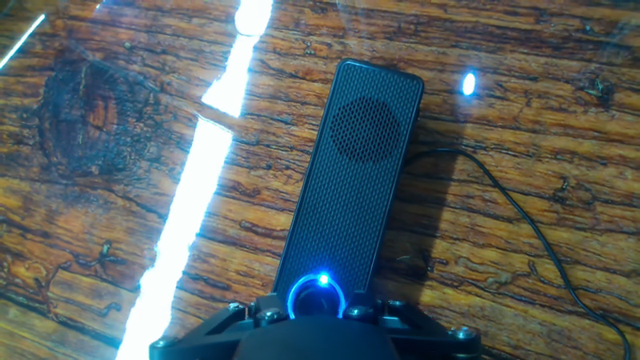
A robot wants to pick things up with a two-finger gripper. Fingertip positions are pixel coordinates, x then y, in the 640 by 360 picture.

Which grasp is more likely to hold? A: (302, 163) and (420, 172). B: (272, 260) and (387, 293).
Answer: A

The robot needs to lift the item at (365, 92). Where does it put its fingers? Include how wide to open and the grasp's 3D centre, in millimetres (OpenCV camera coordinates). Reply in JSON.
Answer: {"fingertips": [[300, 172], [412, 203]], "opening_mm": 81, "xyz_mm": [22, 8, 312]}

